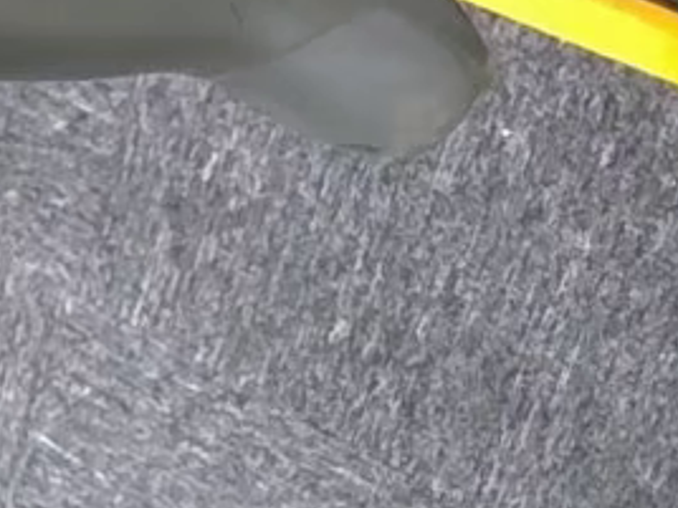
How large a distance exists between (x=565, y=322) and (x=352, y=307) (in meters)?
0.16

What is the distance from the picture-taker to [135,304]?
2.962 feet

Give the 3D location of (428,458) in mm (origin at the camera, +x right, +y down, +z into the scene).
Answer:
(66, 148, 774)

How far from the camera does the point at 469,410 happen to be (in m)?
0.76

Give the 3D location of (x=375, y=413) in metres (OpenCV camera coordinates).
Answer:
(0.029, 0.117, 0.795)

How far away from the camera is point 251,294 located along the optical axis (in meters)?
0.84

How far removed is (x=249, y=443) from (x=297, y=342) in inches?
3.69

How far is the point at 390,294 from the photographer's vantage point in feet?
2.57

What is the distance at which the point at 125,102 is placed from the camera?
89.8 cm

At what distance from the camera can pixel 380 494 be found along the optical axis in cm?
79.7

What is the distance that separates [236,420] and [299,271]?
0.437 feet

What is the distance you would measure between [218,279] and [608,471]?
0.33 meters

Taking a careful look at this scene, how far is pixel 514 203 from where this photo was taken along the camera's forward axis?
731mm

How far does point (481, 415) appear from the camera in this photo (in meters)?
0.75

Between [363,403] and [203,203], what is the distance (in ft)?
0.65

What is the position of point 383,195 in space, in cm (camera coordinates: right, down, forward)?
(3.4, -4.0, 78.3)

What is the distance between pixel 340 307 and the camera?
2.642 ft
